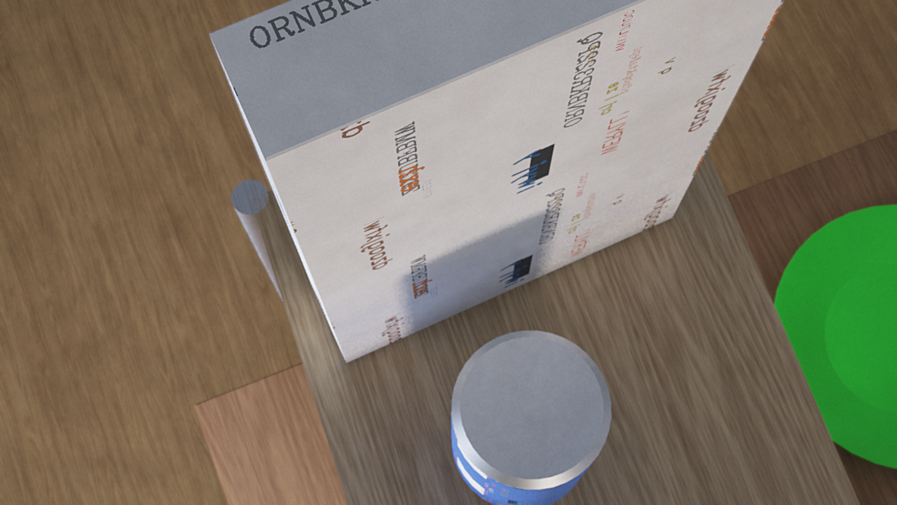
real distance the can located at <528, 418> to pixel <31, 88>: 1.9 m.
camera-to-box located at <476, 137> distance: 0.5 m.
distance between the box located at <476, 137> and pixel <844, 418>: 0.9 m.
